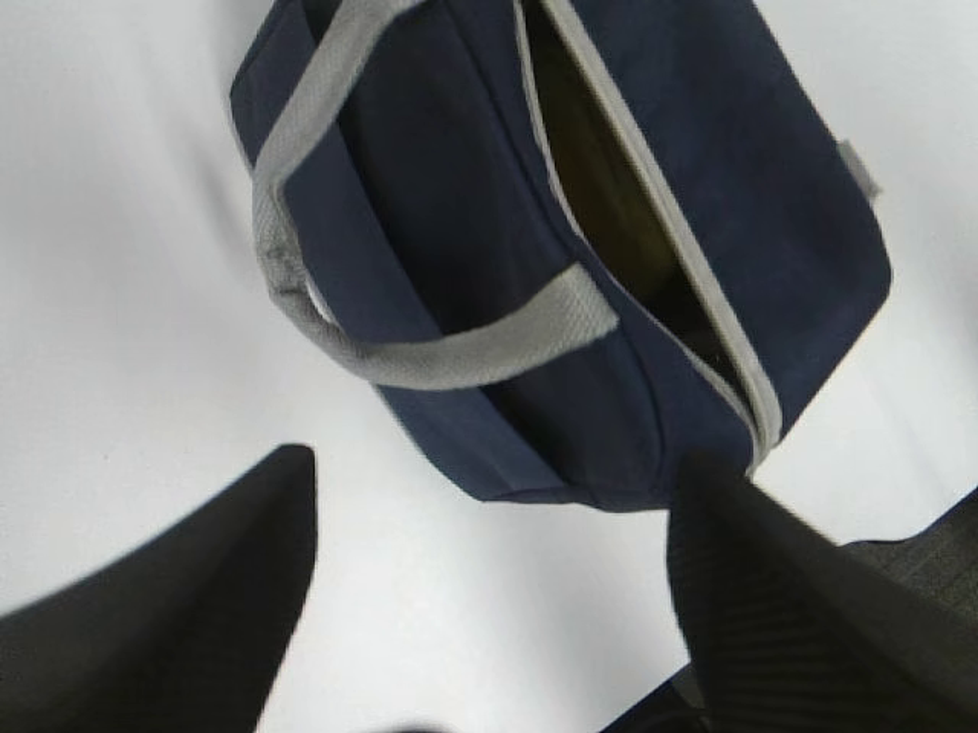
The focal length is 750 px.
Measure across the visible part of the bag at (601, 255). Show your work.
Actual size ≈ 20.3 cm
Endpoints: (259, 255), (885, 255)
Apparent size = 885 - 259 = 626 px
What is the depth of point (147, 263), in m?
0.37
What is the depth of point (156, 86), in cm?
38.1
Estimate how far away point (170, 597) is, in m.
0.07
